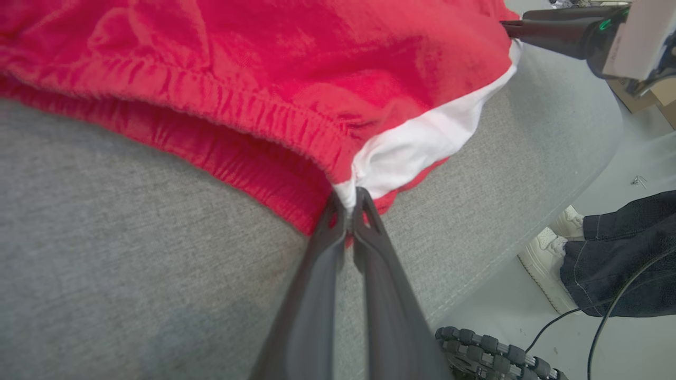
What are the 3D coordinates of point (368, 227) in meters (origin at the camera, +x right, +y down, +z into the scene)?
(0.010, 0.015, 0.083)

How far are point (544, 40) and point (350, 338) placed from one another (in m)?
0.24

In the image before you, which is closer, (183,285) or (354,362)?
(183,285)

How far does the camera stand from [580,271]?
1.857 feet

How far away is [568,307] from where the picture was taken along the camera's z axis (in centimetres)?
60.5

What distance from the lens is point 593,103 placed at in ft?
1.00

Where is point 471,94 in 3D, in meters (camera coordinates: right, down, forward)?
(0.078, -0.051, 0.149)

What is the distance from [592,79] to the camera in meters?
0.33

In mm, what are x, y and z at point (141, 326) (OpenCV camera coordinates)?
(-63, 47, 80)

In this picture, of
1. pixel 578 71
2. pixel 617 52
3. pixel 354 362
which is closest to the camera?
pixel 354 362

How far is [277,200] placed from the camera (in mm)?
103

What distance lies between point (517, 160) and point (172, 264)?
0.746ft

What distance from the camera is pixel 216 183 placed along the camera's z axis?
98mm

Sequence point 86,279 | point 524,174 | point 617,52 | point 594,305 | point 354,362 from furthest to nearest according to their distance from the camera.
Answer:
point 594,305 → point 524,174 → point 617,52 → point 354,362 → point 86,279

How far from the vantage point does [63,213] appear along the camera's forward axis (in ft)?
0.25

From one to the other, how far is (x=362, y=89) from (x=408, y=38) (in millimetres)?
30

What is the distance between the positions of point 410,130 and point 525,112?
0.16 meters

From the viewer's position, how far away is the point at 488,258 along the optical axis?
0.539 feet

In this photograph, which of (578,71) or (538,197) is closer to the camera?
(538,197)

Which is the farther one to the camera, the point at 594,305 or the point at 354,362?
the point at 594,305

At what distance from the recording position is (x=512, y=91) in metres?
0.22

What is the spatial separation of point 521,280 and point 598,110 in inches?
19.21

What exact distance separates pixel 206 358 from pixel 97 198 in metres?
0.07
